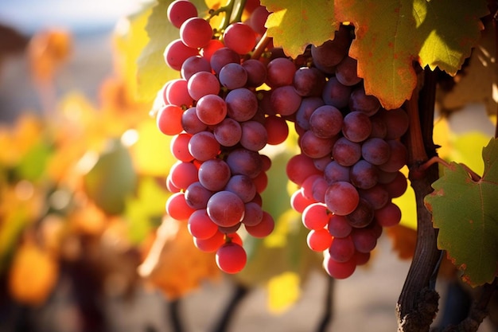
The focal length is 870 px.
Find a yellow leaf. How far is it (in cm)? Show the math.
Location: (32, 275)
Edges: (29, 304), (35, 244)
Span in pixels = sqrt((35 - 29)**2 + (304 - 244)**2) = 60 px
True span ~ 7.9 cm
Distance = focal length * true span / span in pixels = 870 * 7.9 / 60 = 114.5 cm
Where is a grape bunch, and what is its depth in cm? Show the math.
Location: (344, 159)
Edges: (341, 25), (351, 274)
Span in pixels = sqrt((351 - 341)**2 + (274 - 25)**2) = 249 px
True span ~ 15.0 cm
Distance = focal length * true span / span in pixels = 870 * 15.0 / 249 = 52.4 cm
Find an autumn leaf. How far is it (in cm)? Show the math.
Location: (177, 261)
Edges: (157, 228), (195, 288)
Span in pixels = sqrt((195 - 157)**2 + (288 - 228)**2) = 71 px
True span ~ 6.4 cm
Distance = focal length * true span / span in pixels = 870 * 6.4 / 71 = 78.4 cm
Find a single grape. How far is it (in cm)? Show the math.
Location: (225, 208)
Edges: (209, 198), (241, 219)
Span in pixels = sqrt((241 - 209)**2 + (219 - 198)**2) = 38 px
True span ~ 2.2 cm
Distance = focal length * true span / span in pixels = 870 * 2.2 / 38 = 50.4 cm
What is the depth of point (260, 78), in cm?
52.3
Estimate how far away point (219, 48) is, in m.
0.535
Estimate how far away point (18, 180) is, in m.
1.220
